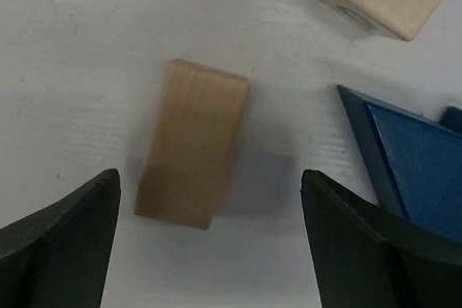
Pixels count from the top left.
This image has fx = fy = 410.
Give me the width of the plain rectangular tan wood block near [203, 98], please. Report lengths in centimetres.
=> 2.8
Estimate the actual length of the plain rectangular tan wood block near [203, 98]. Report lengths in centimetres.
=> 5.7
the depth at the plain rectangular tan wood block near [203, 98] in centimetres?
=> 13.8
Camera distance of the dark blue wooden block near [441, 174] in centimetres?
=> 13.7
